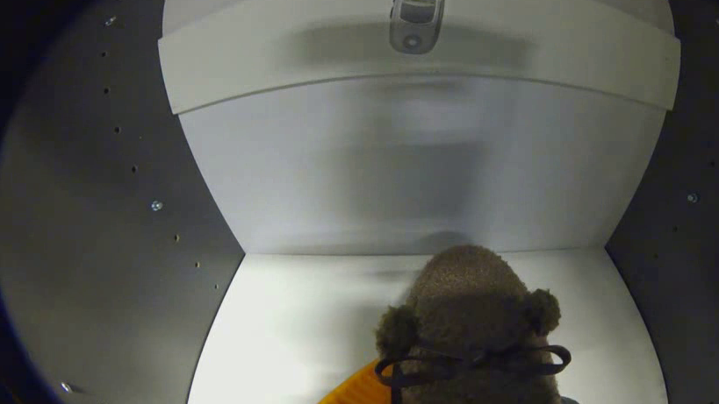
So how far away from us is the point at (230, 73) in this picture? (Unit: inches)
5.6

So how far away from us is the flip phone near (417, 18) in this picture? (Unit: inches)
4.4

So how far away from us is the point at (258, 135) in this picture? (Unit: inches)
6.7

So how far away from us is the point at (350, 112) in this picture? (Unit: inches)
6.0

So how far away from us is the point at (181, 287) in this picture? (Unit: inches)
6.7

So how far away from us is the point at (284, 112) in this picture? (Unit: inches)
6.2

